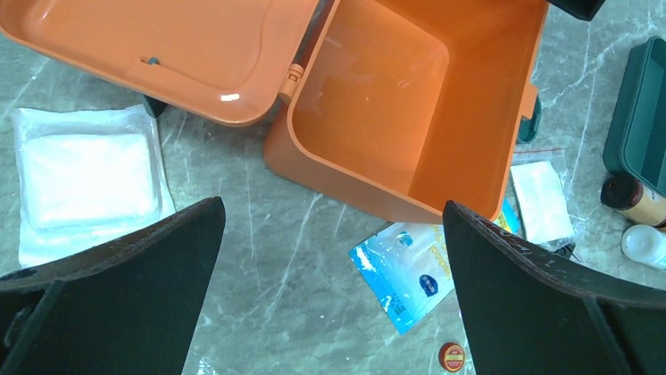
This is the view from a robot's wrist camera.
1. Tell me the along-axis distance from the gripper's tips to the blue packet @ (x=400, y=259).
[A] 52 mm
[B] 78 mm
B
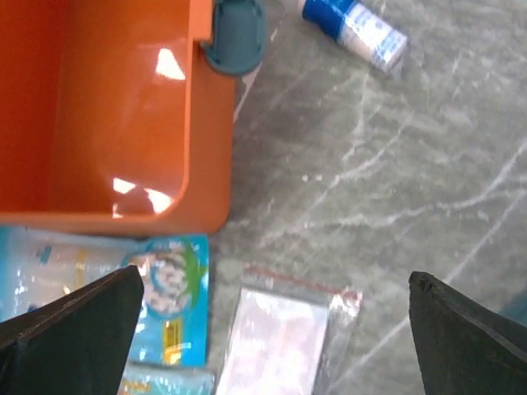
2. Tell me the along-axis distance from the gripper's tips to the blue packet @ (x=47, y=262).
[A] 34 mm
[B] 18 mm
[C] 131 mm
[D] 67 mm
C
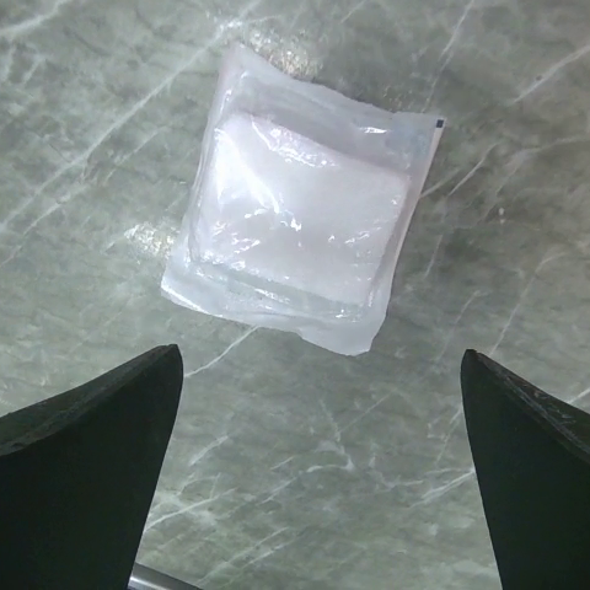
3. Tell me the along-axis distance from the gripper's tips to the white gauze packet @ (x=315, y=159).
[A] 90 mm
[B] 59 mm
A
